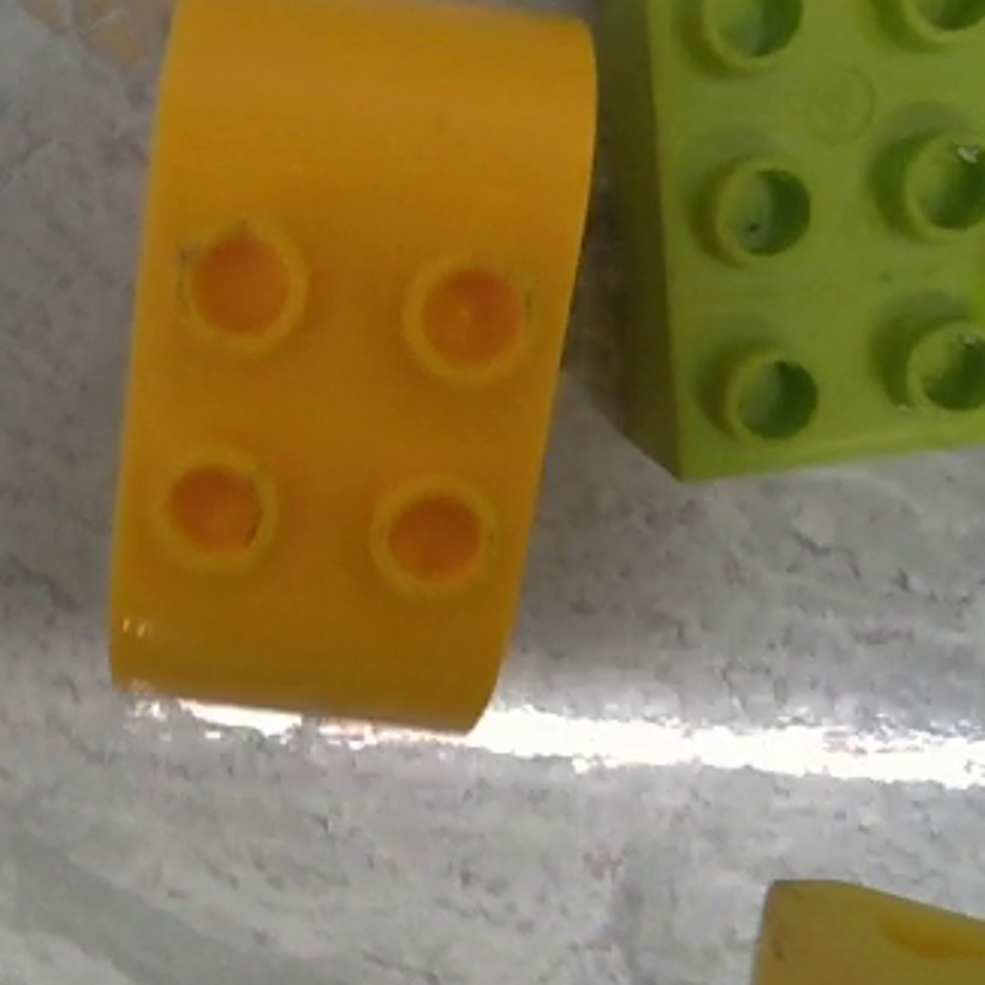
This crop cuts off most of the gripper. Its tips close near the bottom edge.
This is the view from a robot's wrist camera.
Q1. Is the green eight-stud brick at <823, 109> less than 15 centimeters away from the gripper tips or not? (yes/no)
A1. yes

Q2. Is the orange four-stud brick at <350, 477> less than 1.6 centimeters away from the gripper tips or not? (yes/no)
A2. no

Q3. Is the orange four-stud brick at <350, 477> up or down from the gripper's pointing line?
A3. up

